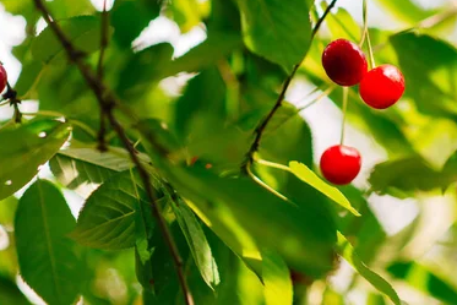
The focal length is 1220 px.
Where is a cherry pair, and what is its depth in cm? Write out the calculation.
Position in the image: (357, 72)
Opposite edges: (325, 49), (400, 98)
Size in pixels = √((400 - 325)² + (98 - 49)²) = 90 px
Real size ≈ 3.5 cm
Distance = focal length · real size / size in pixels = 1220 · 3.5 / 90 = 47.4 cm
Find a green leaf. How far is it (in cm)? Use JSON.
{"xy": [270, 1], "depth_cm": 47.2}
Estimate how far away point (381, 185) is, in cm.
52.7
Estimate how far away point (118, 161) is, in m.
0.480
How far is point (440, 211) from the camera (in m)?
0.663
